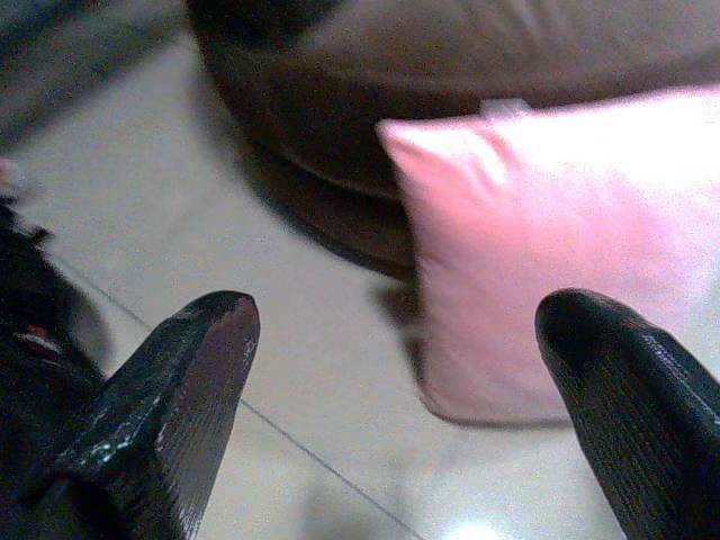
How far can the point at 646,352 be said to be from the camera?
71 mm

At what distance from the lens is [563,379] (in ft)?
0.310

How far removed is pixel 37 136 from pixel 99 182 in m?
0.229

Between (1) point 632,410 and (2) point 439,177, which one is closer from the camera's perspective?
(1) point 632,410

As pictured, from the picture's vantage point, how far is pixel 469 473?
0.536 meters

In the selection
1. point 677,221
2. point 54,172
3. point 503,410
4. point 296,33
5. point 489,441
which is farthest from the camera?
point 54,172

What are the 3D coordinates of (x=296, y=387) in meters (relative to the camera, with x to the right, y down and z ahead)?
(-0.090, 0.158, 0.611)

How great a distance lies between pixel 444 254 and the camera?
38.1 cm

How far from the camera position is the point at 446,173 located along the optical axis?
34.9 cm

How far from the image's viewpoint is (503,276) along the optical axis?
0.363 meters

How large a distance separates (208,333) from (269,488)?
54.4cm

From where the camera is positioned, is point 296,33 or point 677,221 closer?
point 677,221

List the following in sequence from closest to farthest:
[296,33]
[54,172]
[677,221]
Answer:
[677,221] → [296,33] → [54,172]

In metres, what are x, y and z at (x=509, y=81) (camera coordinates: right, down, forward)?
(0.114, -0.148, 0.361)

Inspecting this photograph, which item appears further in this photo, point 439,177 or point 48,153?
point 48,153

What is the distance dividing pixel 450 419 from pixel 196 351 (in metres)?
0.542

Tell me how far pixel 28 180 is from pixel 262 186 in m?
0.451

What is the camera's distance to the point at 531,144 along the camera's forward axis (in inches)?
13.33

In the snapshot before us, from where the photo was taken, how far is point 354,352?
2.053 ft

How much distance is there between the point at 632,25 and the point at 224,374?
16.21 inches

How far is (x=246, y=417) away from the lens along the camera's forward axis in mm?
597

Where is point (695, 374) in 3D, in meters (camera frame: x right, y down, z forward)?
(0.048, 0.015, 0.066)

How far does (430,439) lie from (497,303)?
0.838 feet
